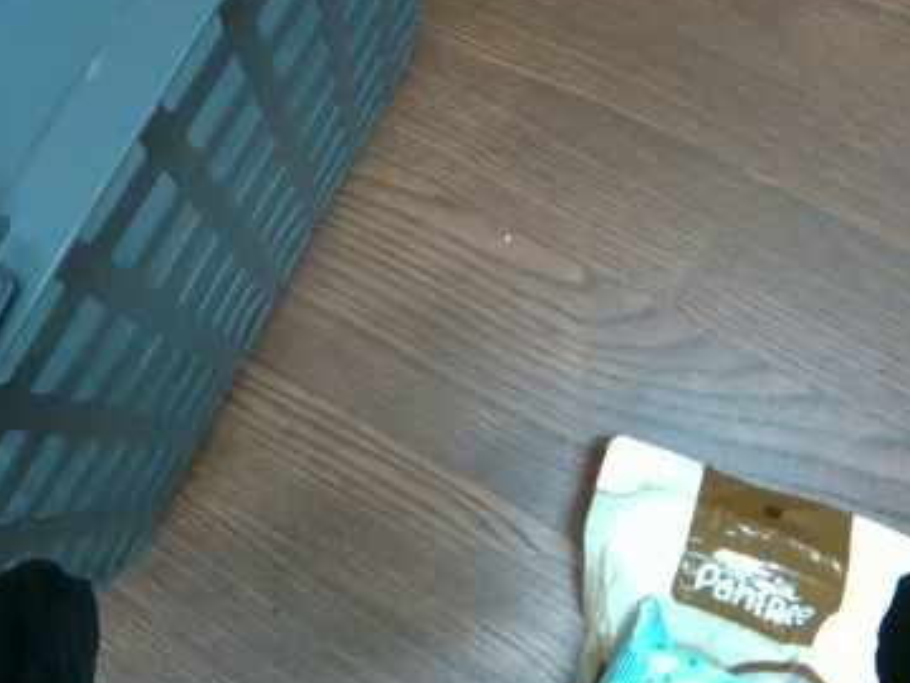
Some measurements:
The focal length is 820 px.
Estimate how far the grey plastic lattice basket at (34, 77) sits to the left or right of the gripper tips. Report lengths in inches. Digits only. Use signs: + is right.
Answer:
-9.0
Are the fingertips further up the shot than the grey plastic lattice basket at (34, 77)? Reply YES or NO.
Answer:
NO
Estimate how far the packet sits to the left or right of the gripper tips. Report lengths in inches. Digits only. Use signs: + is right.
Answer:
+4.5
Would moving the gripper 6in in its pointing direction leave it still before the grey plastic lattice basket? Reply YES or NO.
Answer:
YES
